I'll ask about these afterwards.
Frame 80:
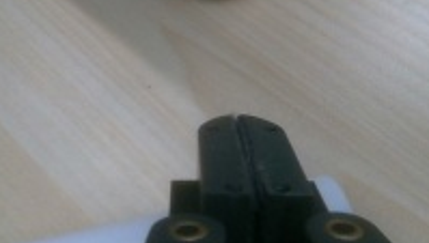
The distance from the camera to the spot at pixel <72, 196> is 14.2 cm.
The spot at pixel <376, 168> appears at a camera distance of 15.8 cm.
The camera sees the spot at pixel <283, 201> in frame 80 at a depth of 7.7 cm.
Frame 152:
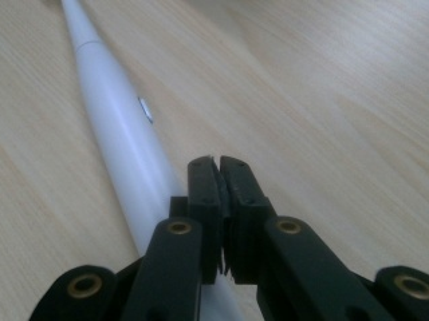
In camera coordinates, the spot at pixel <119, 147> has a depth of 12.2 cm.
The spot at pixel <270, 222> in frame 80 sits 7.7 cm from the camera.
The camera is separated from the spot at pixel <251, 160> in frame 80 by 9.0 cm.
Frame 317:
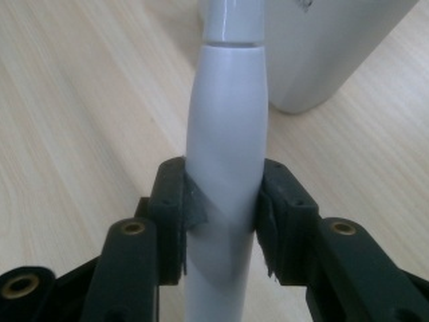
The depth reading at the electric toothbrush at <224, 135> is 8.0 cm.
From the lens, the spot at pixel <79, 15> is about 25.4 cm away.
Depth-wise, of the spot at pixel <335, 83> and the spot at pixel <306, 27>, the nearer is the spot at pixel <306, 27>.
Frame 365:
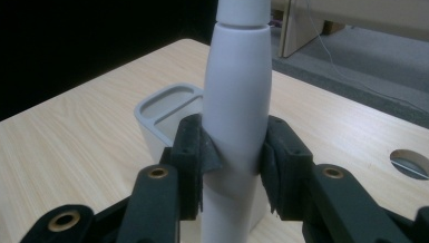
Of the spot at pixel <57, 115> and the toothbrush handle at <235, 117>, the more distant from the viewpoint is the spot at pixel <57, 115>.
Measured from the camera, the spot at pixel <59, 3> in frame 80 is 18.3 cm away.
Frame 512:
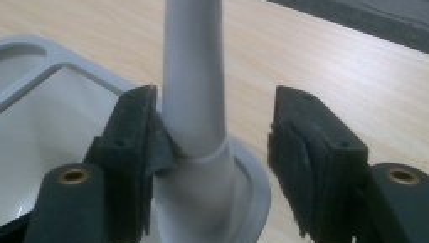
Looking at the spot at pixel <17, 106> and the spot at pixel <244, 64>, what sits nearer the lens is the spot at pixel <17, 106>.
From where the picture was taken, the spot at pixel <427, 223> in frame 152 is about 14.4 cm away.
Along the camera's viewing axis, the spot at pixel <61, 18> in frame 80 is 18.0 cm out.
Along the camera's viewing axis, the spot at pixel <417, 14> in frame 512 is 150.5 cm out.
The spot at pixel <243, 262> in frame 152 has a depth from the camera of 7.7 cm.
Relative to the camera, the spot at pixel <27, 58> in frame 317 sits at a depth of 23.3 cm.
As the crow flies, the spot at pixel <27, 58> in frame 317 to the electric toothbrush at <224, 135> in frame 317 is 23.6 cm.
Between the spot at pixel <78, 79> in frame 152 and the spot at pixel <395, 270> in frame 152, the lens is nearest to the spot at pixel <395, 270> in frame 152.
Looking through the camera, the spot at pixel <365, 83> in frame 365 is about 156.2 cm away.
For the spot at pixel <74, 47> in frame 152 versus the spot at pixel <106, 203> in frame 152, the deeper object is the spot at pixel <74, 47> in frame 152.
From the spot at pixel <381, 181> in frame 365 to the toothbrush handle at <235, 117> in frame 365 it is 30.5 cm.
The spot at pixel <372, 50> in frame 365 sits 186.5 cm from the camera.
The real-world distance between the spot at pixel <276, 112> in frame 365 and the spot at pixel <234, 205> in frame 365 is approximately 32.1 cm.
